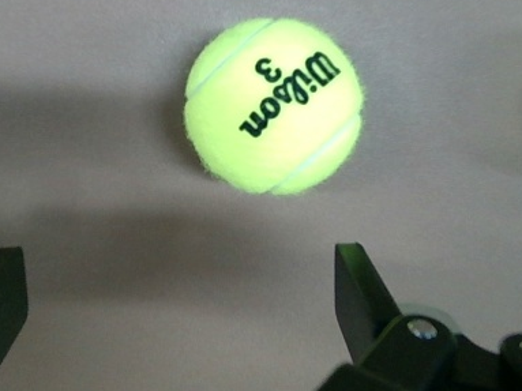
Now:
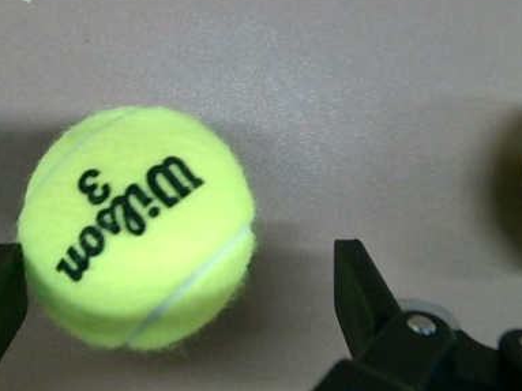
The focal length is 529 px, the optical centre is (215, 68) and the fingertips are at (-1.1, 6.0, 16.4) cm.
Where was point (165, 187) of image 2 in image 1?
[319, 72]
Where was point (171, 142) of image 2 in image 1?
[314, 42]
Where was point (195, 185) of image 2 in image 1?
[336, 73]
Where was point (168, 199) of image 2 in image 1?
[321, 80]
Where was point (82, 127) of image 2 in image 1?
[240, 29]
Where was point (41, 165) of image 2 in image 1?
[202, 61]
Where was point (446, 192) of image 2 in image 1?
[510, 105]
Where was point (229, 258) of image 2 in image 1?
[346, 134]
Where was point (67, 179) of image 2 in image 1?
[245, 64]
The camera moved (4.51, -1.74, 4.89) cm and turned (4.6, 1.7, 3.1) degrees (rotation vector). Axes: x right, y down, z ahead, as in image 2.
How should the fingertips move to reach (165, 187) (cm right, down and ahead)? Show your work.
In image 1: (319, 72)
Lens distortion: small
Without the rotation = (319, 72) rotated by (-4.6, -1.7, -3.1) degrees = (304, 109)
Parallax in x = 304 - 165 = 139 px
Pixels from centre = 304 - 215 = 89 px
Depth = (focal length * move right - pixels from centre * move ahead) / parallax = (529 * 4.51 - 89 * 4.89) / 139 = (2385.79 - 435.21) / 139 = 1950.58 / 139 = 14.0 cm
Right of the camera = (x - centre x) * depth / focal length = (165 - 215) * 14.0 / 529 = -1.3 cm
Down from the camera = (y - centre y) * depth / focal length = (187 - 68) * 14.0 / 529 = 3.1 cm
From the fingertips = (right, down, depth) - fingertips = (-1.3, 3.1, 14.0) - (-1.1, 6.0, 16.4) = (-0.2, -2.9, -2.4) cm
Between the fingers? no
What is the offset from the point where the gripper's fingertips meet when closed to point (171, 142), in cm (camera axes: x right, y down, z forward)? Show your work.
In image 1: (314, 42)
Lens distortion: small
Without the rotation = (314, 42) rotated by (-4.6, -1.7, -3.1) degrees = (297, 80)
Parallax in x = 297 - 171 = 126 px
Pixels from centre = 297 - 215 = 82 px
Depth = (focal length * move right - pixels from centre * move ahead) / parallax = (529 * 4.51 - 82 * 4.89) / 126 = (2385.79 - 400.98) / 126 = 1984.81 / 126 = 15.8 cm
Right of the camera = (x - centre x) * depth / focal length = (171 - 215) * 15.8 / 529 = -1.3 cm
Down from the camera = (y - centre y) * depth / focal length = (142 - 68) * 15.8 / 529 = 2.2 cm
From the fingertips = (right, down, depth) - fingertips = (-1.3, 2.2, 15.8) - (-1.1, 6.0, 16.4) = (-0.2, -3.8, -0.6) cm
Between the fingers? no
